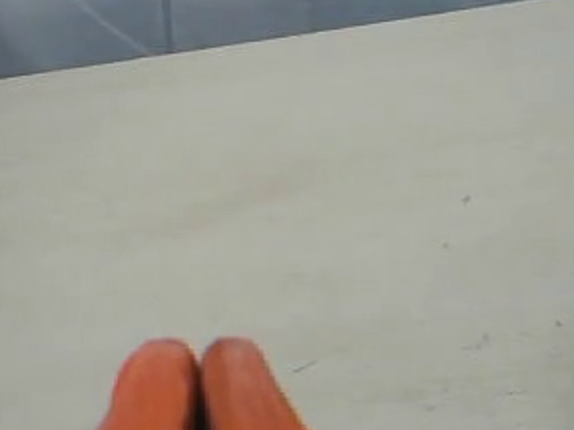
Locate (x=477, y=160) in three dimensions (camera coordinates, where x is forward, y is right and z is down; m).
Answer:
(0.507, 0.095, -0.028)

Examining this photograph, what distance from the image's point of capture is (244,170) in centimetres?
53.0

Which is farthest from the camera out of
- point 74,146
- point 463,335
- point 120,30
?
point 120,30

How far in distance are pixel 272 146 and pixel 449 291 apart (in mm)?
161

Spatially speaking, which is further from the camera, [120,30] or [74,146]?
[120,30]

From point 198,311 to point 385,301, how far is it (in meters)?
0.082

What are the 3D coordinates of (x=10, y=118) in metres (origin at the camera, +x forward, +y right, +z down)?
(0.631, -0.182, -0.063)

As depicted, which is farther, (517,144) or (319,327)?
(517,144)

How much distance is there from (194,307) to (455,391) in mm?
122

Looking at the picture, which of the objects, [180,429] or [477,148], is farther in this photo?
[477,148]

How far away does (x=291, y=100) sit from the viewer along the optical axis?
1.941 ft

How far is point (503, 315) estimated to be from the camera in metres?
0.408

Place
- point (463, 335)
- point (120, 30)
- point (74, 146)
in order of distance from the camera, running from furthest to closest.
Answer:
point (120, 30) > point (74, 146) > point (463, 335)

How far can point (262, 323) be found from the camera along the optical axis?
42.3 cm

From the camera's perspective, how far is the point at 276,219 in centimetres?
48.6

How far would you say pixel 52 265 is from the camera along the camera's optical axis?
481mm

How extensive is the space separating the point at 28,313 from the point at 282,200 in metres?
0.138

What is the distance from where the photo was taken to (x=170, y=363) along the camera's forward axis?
4.26 inches

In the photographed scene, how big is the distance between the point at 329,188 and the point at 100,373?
0.519 feet

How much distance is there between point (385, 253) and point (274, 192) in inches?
3.23

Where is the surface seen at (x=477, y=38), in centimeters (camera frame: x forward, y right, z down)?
(62.4, 11.8, -11.1)

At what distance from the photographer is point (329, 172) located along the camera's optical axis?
51.6cm

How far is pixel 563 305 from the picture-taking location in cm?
40.9
